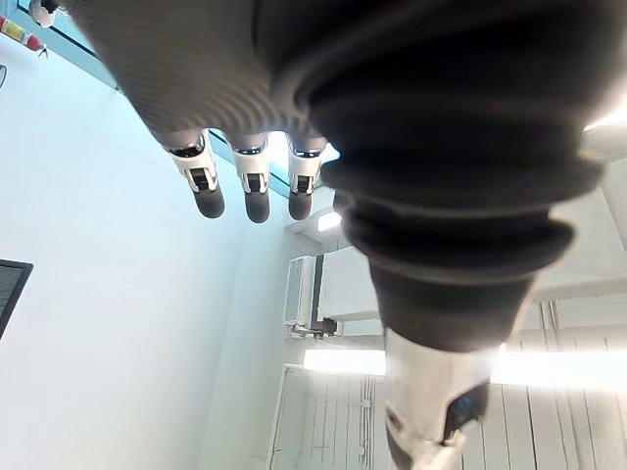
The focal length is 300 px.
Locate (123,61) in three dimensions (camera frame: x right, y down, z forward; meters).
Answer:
(-0.043, -0.040, 0.065)

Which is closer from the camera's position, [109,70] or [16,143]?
[109,70]

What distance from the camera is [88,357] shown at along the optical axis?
4.621 ft

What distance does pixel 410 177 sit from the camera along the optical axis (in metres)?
0.05

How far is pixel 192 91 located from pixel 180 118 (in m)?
0.01

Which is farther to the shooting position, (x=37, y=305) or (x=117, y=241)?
(x=117, y=241)

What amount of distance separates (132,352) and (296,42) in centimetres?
186.7

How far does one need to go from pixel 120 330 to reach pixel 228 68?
1.83 metres

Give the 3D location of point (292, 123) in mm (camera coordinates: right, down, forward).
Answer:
(-8, -31, 77)

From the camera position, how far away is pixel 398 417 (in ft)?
0.25

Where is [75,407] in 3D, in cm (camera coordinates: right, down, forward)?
(-112.3, 74.8, 134.2)

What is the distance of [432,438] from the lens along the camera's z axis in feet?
0.24

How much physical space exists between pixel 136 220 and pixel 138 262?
0.782 ft

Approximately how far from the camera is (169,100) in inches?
2.92

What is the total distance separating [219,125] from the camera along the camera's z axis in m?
0.08

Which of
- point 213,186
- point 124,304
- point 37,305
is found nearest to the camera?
point 213,186

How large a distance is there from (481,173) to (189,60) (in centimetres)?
6.2

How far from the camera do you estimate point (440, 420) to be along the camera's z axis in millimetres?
69

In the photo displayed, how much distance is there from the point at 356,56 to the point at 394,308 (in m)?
0.05

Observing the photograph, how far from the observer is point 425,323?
0.06m

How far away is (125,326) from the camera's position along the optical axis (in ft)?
5.02

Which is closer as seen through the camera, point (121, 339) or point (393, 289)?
point (393, 289)

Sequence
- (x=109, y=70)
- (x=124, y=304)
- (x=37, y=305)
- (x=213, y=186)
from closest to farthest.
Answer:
1. (x=109, y=70)
2. (x=213, y=186)
3. (x=37, y=305)
4. (x=124, y=304)
